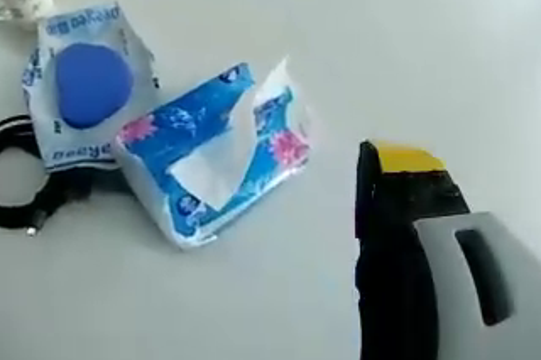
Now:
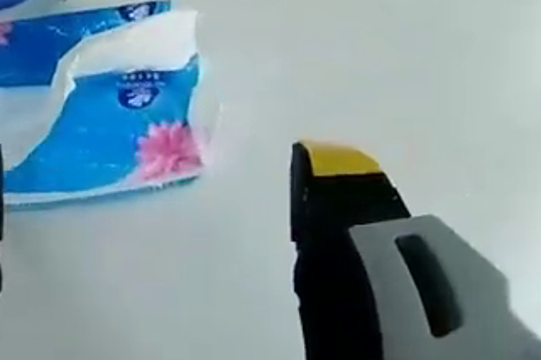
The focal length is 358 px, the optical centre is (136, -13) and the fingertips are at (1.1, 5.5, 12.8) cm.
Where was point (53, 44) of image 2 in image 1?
[183, 118]
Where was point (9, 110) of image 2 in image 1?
[210, 158]
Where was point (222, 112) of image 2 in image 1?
[308, 111]
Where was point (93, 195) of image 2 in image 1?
[262, 194]
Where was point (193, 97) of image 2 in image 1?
[288, 110]
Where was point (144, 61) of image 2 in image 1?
[270, 96]
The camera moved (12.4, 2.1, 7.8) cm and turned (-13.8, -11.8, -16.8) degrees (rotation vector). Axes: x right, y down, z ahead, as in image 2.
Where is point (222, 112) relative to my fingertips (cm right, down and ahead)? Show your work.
In image 1: (308, 111)
Lens distortion: too large to triangulate
Estimated depth ≈ 20.7 cm
Right of the camera ≈ 5.3 cm
Down from the camera ≈ 7.7 cm
From the fingertips = (right, down, depth) - fingertips = (5.3, 7.7, 20.7) - (1.1, 5.5, 12.8) = (4.2, 2.2, 7.9) cm
Between the fingers? no
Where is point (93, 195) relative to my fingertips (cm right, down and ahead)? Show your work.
In image 1: (262, 194)
Lens distortion: too large to triangulate
Estimated depth ≈ 16.6 cm
Right of the camera ≈ -2.3 cm
Down from the camera ≈ 11.1 cm
From the fingertips = (right, down, depth) - fingertips = (-2.3, 11.1, 16.6) - (1.1, 5.5, 12.8) = (-3.4, 5.6, 3.8) cm
Between the fingers? no
